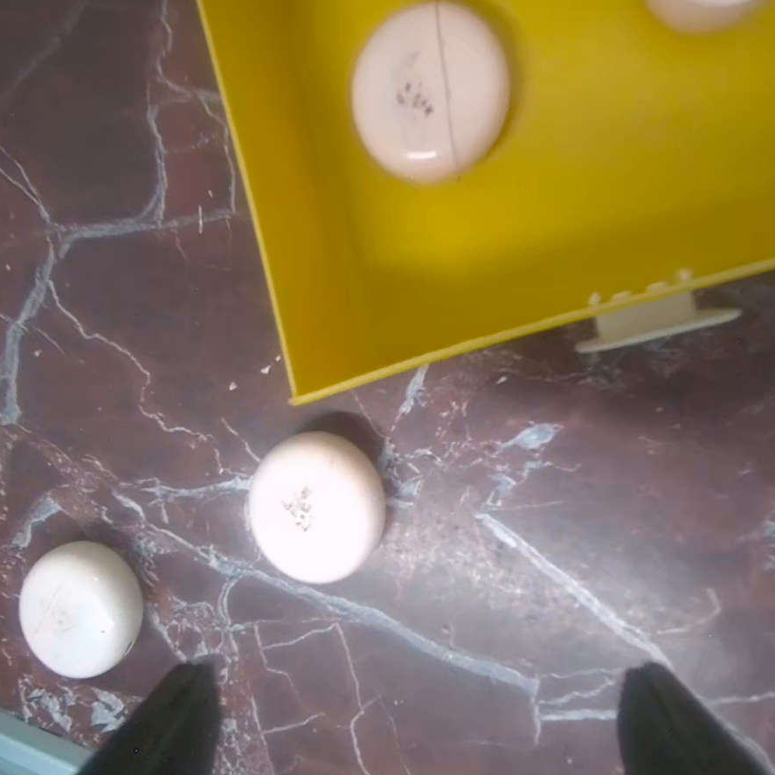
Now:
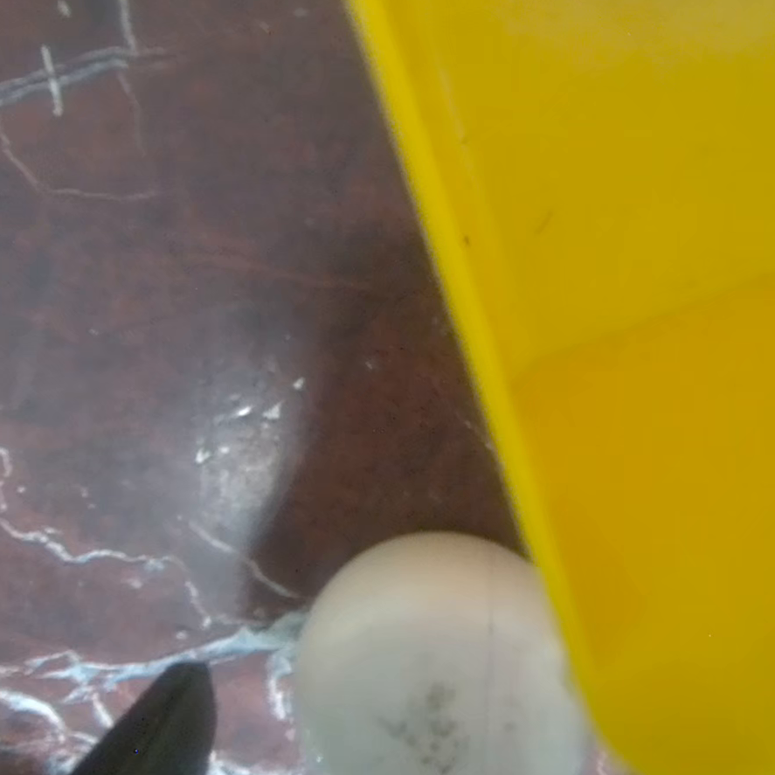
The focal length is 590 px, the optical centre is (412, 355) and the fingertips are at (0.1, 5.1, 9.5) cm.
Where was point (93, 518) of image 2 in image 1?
[179, 410]
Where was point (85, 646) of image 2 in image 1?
[163, 476]
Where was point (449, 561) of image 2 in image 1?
[318, 438]
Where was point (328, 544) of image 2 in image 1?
[277, 435]
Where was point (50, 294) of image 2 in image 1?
[182, 305]
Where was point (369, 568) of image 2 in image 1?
[288, 443]
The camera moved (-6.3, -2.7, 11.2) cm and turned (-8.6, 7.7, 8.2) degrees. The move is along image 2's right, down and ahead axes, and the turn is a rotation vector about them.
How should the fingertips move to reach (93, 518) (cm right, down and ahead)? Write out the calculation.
Same point in image 1: (179, 410)
Lens distortion: small
With the camera's turn undone = (179, 410) rotated by (8.6, -7.7, -8.2) degrees = (89, 363)
Parallax in y = 363 - 518 = -155 px
Pixels from centre = 363 - 355 = 8 px
Depth = (focal length · move down - pixels from centre · move ahead) / parallax = (590 · (-2.7) - 8 · 11.2) / (-155) = (-1593 - 89.6) / (-155) = -1682.6 / (-155) = 10.9 cm
Right of the camera ≈ -6.0 cm
Down from the camera ≈ 2.8 cm
Offset = (right, down, depth) - fingertips = (-6.0, 2.8, 10.9) - (0.1, 5.1, 9.5) = (-6.1, -2.3, 1.4) cm
Is that point where the fingertips would close? no
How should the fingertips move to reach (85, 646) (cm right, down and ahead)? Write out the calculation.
Same point in image 1: (163, 476)
Lens distortion: small
With the camera's turn undone = (163, 476) rotated by (8.6, -7.7, -8.2) degrees = (86, 432)
Parallax in y = 432 - 646 = -214 px
Pixels from centre = 432 - 355 = 77 px
Depth = (focal length · move down - pixels from centre · move ahead) / parallax = (590 · (-2.7) - 77 · 11.2) / (-214) = (-1593 - 862.4) / (-214) = -2455.4 / (-214) = 11.5 cm
Right of the camera ≈ -6.4 cm
Down from the camera ≈ 5.2 cm
Offset = (right, down, depth) - fingertips = (-6.4, 5.2, 11.5) - (0.1, 5.1, 9.5) = (-6.5, 0.1, 2.0) cm
Is that point where the fingertips would close? no
